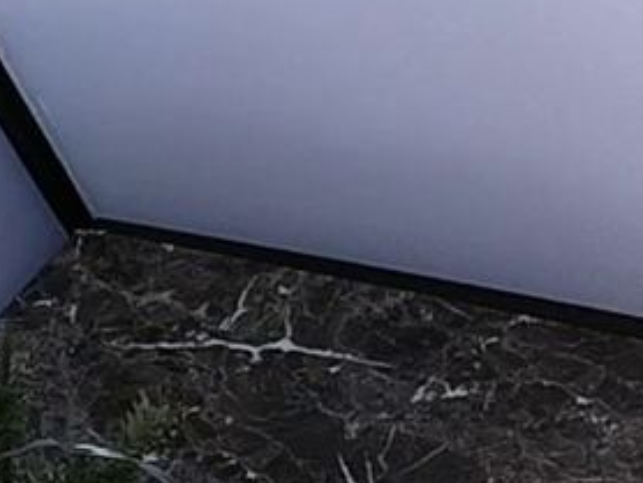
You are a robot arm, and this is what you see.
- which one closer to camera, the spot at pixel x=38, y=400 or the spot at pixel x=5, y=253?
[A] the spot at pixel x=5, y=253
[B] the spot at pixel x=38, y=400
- B
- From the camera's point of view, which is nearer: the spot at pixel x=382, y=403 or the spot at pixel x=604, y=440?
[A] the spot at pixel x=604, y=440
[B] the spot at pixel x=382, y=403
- A
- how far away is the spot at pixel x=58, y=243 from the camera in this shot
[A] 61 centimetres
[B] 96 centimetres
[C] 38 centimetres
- B
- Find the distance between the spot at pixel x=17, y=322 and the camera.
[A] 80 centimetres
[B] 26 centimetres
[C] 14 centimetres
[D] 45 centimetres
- A
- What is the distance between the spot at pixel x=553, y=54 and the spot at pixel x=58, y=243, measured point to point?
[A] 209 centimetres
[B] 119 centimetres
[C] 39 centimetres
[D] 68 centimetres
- D
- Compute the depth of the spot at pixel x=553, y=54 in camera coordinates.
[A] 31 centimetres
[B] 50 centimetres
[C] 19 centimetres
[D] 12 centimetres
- B
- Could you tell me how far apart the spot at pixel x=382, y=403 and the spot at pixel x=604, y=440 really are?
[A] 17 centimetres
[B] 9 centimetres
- A
